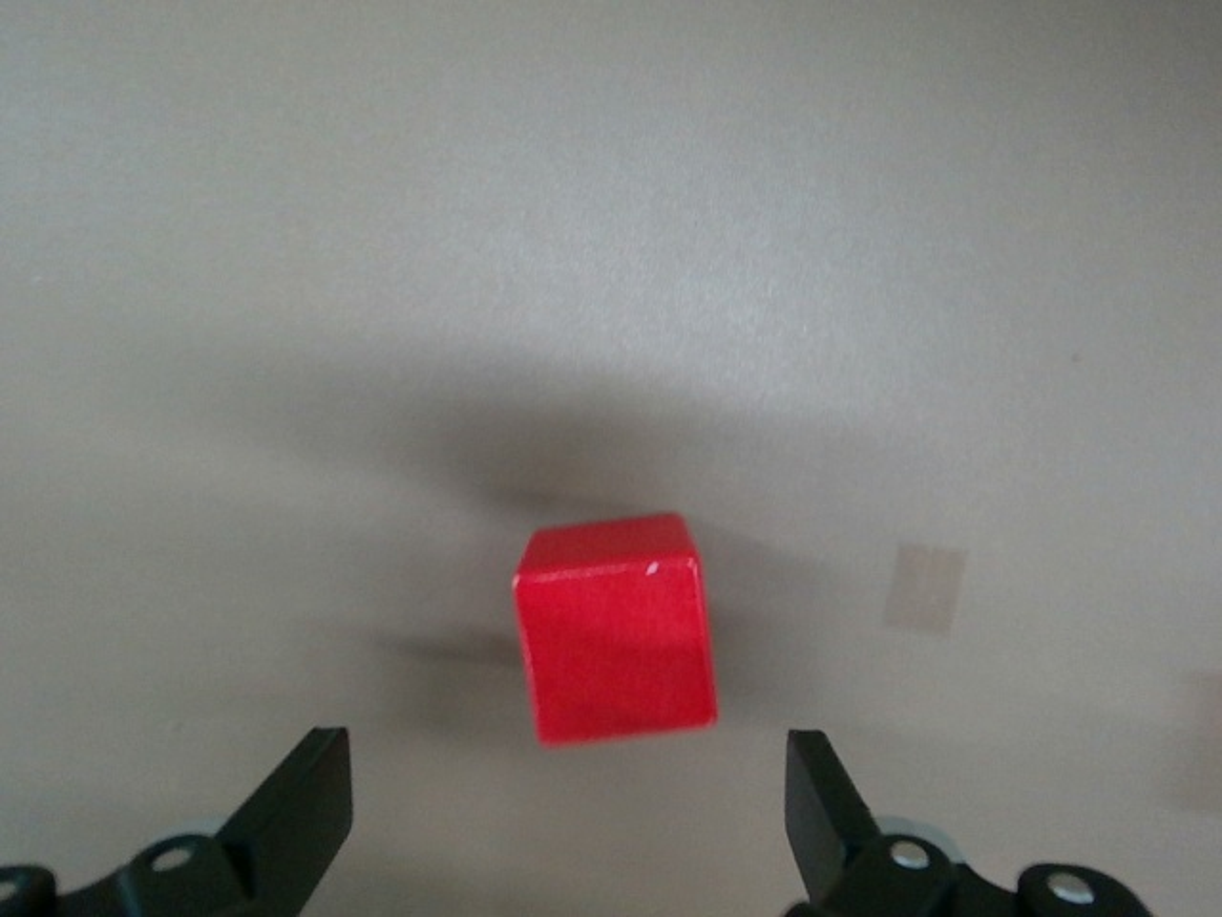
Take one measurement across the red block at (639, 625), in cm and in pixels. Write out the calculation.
True size ≈ 4.9 cm
Endpoints: (524, 640), (706, 617)
Size in pixels = √((706 - 524)² + (640 - 617)²) = 183 px
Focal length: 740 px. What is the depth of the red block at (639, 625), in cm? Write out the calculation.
Distance from the camera = focal length · true size / size in pixels = 740 · 4.9 / 183 = 19.8 cm
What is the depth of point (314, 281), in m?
0.23
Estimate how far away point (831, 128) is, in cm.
22.2
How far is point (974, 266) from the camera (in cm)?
22.9
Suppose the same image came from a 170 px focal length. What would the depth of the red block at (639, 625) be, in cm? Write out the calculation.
Distance from the camera = focal length · true size / size in pixels = 170 · 4.9 / 183 = 4.6 cm
